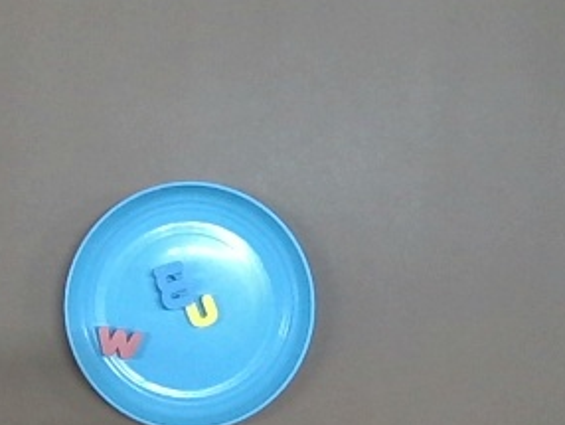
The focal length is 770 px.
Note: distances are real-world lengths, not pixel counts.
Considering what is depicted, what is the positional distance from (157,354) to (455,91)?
1.068 feet

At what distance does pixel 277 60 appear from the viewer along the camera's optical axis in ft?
2.091

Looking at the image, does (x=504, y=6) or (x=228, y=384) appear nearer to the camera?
(x=228, y=384)

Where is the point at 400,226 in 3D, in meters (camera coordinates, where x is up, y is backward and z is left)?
(-0.013, -0.647, -0.095)

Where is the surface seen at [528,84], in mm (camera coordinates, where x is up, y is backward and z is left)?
(104, -668, -200)

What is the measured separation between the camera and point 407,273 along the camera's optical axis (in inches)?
25.45

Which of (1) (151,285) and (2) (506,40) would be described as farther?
(2) (506,40)

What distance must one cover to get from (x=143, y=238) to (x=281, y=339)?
13.8cm

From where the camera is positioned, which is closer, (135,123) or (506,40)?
(135,123)

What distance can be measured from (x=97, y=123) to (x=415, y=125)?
25.9 centimetres

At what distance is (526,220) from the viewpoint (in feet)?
2.176

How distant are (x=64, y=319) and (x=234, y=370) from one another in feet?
0.474

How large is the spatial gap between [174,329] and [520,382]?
296 mm

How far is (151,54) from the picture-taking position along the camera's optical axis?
2.041 feet

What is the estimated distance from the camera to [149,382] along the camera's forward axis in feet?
1.978

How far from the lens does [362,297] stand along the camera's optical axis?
0.640m

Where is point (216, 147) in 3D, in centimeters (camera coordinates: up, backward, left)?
(5.2, -62.7, 5.5)

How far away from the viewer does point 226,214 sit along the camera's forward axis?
24.28 inches

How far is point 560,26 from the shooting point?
673 millimetres

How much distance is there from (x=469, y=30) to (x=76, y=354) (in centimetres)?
41.3

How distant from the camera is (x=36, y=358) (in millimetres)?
598
